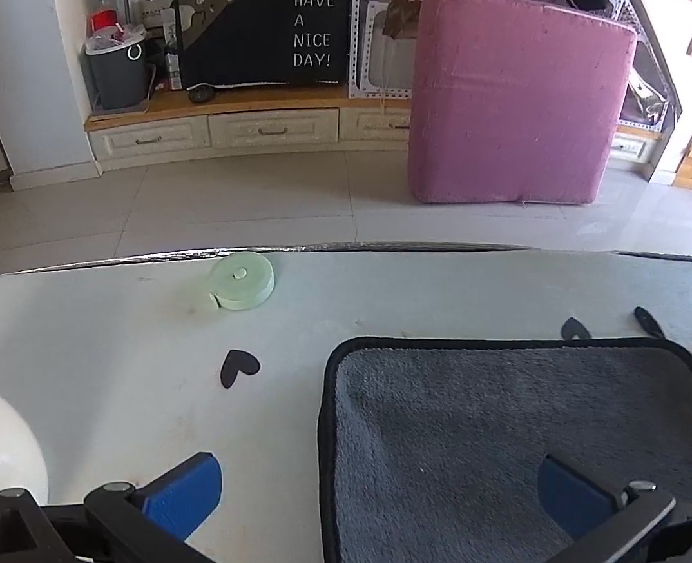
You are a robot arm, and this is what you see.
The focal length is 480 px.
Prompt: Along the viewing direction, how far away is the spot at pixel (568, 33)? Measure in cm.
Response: It's roughly 125.5 cm from the lens.

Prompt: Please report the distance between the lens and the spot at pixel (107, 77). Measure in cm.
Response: I'd estimate 153.9 cm.

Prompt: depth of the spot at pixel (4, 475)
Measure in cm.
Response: 20.4 cm.

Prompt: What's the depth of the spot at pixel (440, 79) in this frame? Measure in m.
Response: 1.342 m from the camera.

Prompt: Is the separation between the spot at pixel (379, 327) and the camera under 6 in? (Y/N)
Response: N.

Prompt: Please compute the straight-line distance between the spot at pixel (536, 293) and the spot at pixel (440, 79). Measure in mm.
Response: It comes to 1159 mm.

